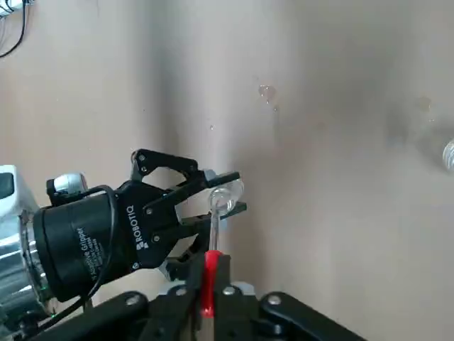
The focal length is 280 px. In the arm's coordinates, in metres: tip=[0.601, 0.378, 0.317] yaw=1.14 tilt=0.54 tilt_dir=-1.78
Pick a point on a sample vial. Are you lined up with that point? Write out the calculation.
Sample vial: pixel (225, 193)
Going straight down, the gripper lands at: (327, 166)
Offset right in the image ~ -0.040 m
Offset up in the image ~ 0.016 m (measured parallel to the ground, though from here the point appears below the landing spot)
Image right, in the arm's axes = (cos(yaw), sin(yaw)) = (cos(1.14), sin(1.14)) = (0.418, 0.909)
Image up, in the arm's axes = (-sin(yaw), cos(yaw)) = (-0.909, 0.418)
Move = offset right * image right + offset up * image up = -0.040 * (0.418, 0.909) + 0.016 * (-0.909, 0.418) = (-0.031, -0.030) m
Target = tip + move = (0.601, 0.378) + (-0.031, -0.030) = (0.570, 0.348) m
Distance to move = sqrt((-0.031)**2 + (-0.030)**2) = 0.043 m
Lined up (within 0.02 m)? 0.043 >= 0.02, so no
